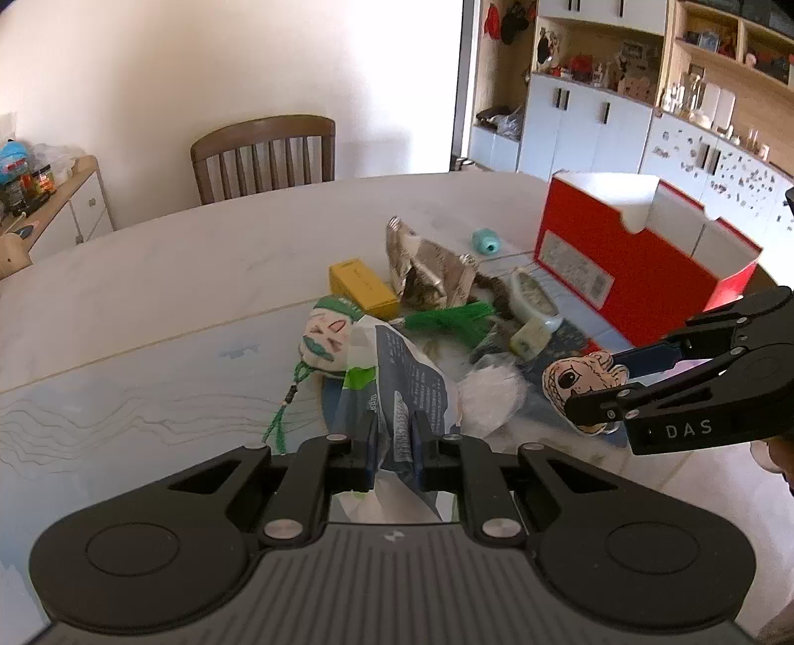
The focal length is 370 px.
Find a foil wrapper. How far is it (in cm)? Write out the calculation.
Pixel: (431, 276)
Opposite edges: (387, 253), (468, 295)
Span in the image = √((468 − 387)² + (295 − 253)²) = 91 px
Real span ≈ 8.1 cm
Distance from the camera = focal length × real span / span in the image = 370 × 8.1 / 91 = 32.9 cm
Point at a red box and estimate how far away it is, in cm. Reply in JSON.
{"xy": [640, 251], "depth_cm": 27.4}
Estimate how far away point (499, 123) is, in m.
2.502
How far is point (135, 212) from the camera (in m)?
0.946
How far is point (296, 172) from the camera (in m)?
1.093
